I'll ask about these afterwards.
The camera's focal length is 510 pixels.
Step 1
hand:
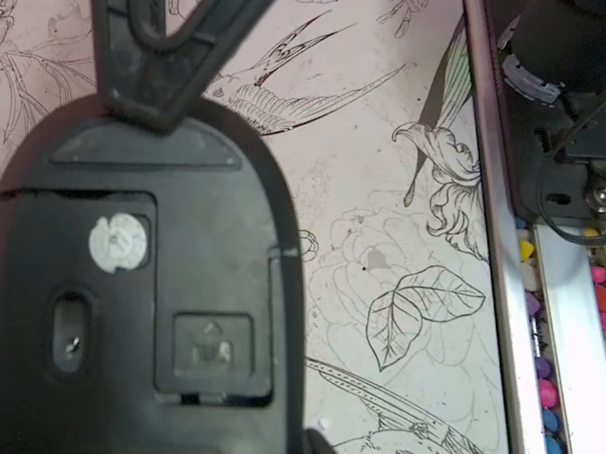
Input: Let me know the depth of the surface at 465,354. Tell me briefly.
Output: About 30.6 cm.
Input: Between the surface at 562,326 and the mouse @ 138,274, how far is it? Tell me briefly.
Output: They're about 27.7 cm apart.
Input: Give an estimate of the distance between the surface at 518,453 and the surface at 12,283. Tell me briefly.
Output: It comes to 27.0 cm.
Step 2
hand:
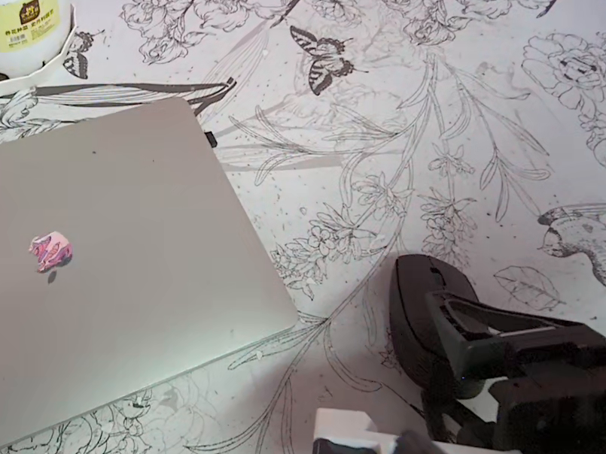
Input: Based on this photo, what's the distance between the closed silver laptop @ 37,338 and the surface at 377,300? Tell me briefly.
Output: The distance is about 25.0 cm.
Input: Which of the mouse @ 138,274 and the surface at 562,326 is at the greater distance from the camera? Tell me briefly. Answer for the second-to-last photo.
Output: That's the surface at 562,326.
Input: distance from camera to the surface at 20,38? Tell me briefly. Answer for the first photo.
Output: Somewhere near 38.7 cm.
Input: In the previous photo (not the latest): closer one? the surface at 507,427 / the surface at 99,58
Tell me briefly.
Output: The surface at 99,58 is closer to the camera.
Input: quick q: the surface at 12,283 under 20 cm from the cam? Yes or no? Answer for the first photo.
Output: yes
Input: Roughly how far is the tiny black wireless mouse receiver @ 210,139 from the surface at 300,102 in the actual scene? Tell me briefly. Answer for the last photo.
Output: 10.2 cm
